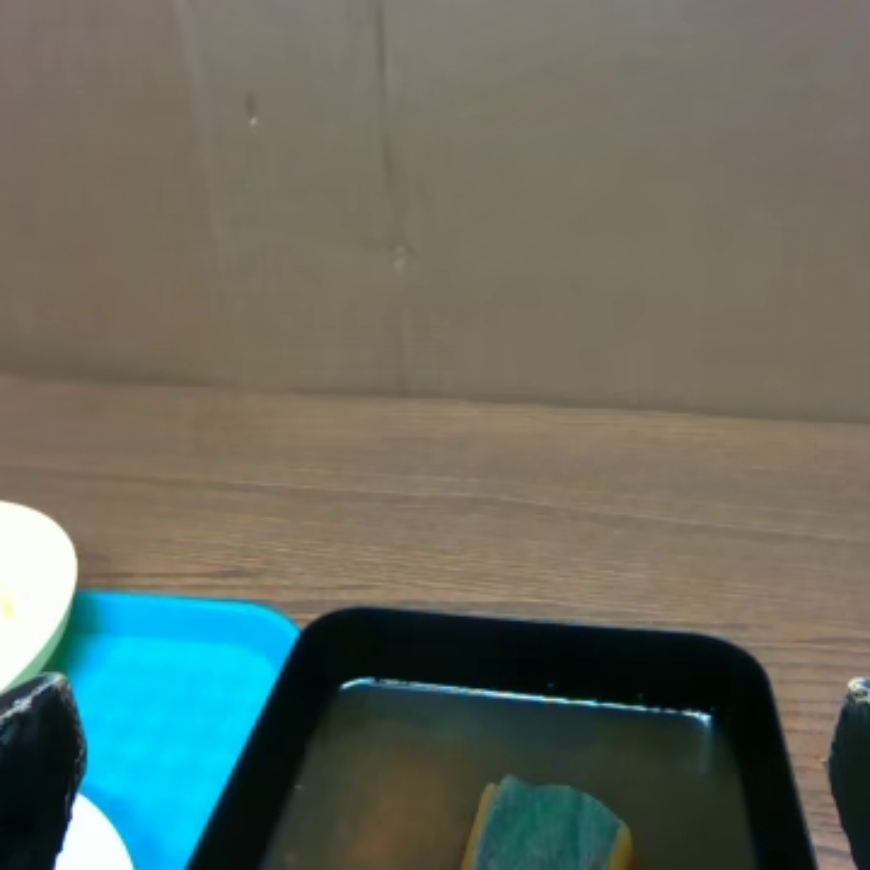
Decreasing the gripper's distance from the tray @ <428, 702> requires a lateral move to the left.
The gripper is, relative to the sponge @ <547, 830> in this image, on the left.
